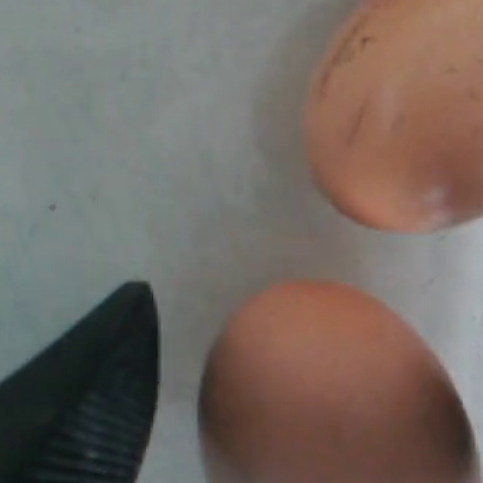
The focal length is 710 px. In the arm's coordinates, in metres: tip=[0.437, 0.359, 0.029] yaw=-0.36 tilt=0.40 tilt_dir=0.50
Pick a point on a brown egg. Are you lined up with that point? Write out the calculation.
Brown egg: at (331, 407)
Spot straight below the gripper: (333, 334)
Error right in the image ≈ -0.006 m
Error up in the image ≈ -0.004 m
Image right, in the arm's axes = (cos(yaw), sin(yaw)) = (cos(-0.36), sin(-0.36)) = (0.936, -0.352)
Image up, in the arm's axes = (-sin(yaw), cos(yaw)) = (0.352, 0.936)
Move = error right × image right + error up × image up = -0.006 × (0.936, -0.352) + (-0.004) × (0.352, 0.936) = (-0.007, -0.002) m
New position = tip + move = (0.437, 0.359) + (-0.007, -0.002) = (0.430, 0.357) m
Length of the move = √((-0.007)² + (-0.002)²) = 0.007 m
Lined up (within 0.02 m)? 0.007 < 0.02, so yes
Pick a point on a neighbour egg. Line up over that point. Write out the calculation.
Neighbour egg: at (462, 87)
Spot straight below the gripper: (333, 334)
Error right in the image ≈ 0.014 m
Error up in the image ≈ 0.042 m
Image right, in the arm's axes = (cos(yaw), sin(yaw)) = (cos(-0.36), sin(-0.36)) = (0.936, -0.352)
Image up, in the arm's axes = (-sin(yaw), cos(yaw)) = (0.352, 0.936)
Move = error right × image right + error up × image up = 0.014 × (0.936, -0.352) + 0.042 × (0.352, 0.936) = (0.028, 0.034) m
New position = tip + move = (0.437, 0.359) + (0.028, 0.034) = (0.465, 0.393) m
Length of the move = √(0.028² + 0.034²) = 0.044 m
Lined up to begin with (within 0.02 m)? 0.044 ≥ 0.02, so no
